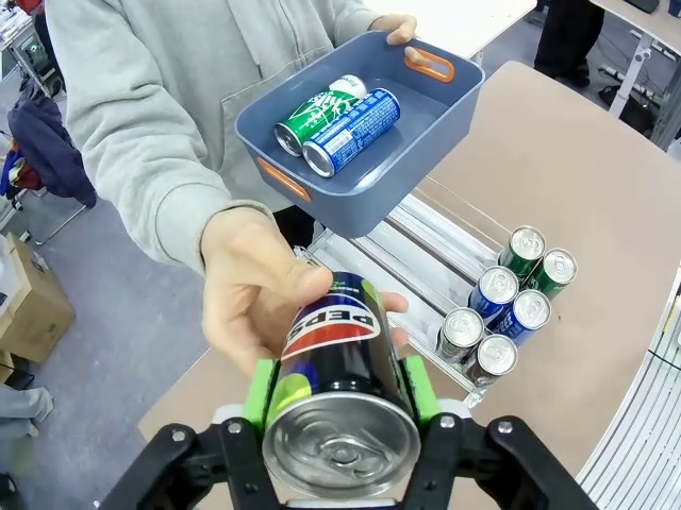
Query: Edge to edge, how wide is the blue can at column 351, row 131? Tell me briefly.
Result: Around 1.9 inches, I'd say.
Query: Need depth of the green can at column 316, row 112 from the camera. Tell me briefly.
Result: 17.7 inches, roughly.
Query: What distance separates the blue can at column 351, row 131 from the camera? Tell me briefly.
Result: About 17.1 inches.
